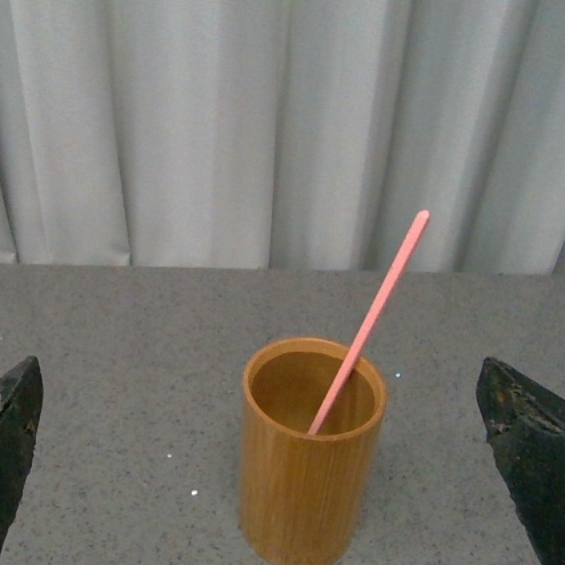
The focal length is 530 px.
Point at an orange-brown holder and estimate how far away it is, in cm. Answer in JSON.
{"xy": [311, 447], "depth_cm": 28.2}
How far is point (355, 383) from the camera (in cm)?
32.4
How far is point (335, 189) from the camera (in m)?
0.613
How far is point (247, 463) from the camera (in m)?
0.326
